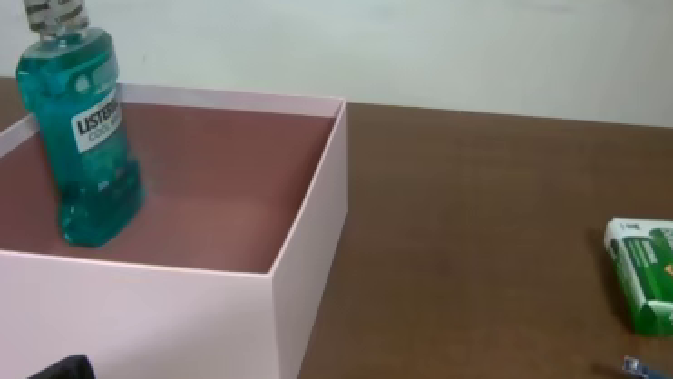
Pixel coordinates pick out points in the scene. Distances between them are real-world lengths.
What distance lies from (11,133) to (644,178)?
47.6 cm

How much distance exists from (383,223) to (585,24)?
29.5 cm

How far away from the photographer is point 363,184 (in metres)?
0.49

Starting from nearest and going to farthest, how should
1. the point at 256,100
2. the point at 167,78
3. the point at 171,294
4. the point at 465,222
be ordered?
1. the point at 171,294
2. the point at 256,100
3. the point at 465,222
4. the point at 167,78

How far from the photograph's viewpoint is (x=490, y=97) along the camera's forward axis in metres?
0.60

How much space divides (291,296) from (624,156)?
15.30 inches

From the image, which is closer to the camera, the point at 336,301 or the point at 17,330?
the point at 17,330

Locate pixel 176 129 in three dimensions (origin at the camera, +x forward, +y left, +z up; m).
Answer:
(0.435, 0.114, 0.044)

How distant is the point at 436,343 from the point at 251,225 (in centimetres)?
16.8

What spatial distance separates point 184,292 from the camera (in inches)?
9.96

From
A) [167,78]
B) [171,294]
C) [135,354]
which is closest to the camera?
[171,294]

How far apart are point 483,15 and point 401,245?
0.28 m

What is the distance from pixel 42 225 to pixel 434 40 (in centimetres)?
38.8

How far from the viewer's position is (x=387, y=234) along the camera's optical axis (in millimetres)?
428

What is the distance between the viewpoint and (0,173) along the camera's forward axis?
0.35 meters

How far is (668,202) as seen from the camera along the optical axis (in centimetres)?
45.8

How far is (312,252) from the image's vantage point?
32.2cm

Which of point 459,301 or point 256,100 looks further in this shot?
point 256,100

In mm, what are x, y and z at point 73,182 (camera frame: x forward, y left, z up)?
(384, 165, 5)

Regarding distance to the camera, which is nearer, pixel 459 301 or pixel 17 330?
pixel 17 330

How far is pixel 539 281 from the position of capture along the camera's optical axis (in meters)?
0.38

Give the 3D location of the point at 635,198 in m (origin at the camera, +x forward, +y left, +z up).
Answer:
(0.464, -0.246, -0.008)

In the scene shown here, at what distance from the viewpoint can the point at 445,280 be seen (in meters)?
0.38
